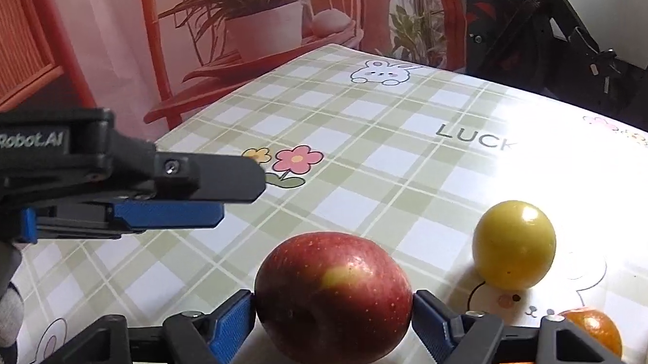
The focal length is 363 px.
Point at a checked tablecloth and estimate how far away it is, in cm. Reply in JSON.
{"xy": [383, 159], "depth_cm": 27.6}
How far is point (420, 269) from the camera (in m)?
0.196
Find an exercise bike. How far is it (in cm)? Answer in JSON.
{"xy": [553, 14], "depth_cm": 76.2}
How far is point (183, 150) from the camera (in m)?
0.334
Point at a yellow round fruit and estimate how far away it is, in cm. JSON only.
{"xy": [514, 244], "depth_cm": 15.3}
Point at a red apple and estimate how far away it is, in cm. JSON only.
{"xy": [332, 304], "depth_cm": 11.5}
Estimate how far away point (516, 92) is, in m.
0.339
